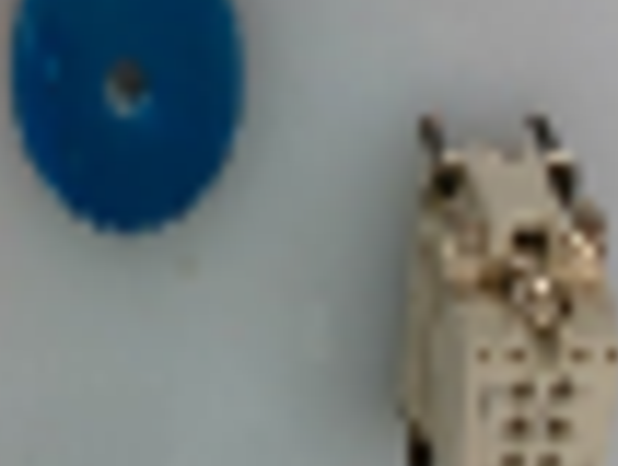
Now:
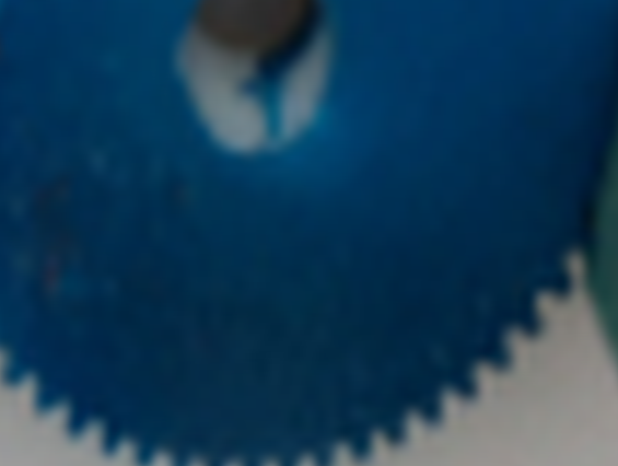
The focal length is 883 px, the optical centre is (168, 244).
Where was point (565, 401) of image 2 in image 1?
out of view
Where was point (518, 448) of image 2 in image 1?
out of view
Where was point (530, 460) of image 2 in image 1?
out of view
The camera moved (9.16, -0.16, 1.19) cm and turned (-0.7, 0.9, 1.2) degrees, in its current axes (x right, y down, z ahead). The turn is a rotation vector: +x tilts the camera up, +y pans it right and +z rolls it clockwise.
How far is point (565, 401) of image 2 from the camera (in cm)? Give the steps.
Match in image 1: out of view, so can't triangulate
Depth ~ 30.4 cm
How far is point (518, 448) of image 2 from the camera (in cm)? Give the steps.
Match in image 1: out of view, so can't triangulate
Depth ~ 30.9 cm
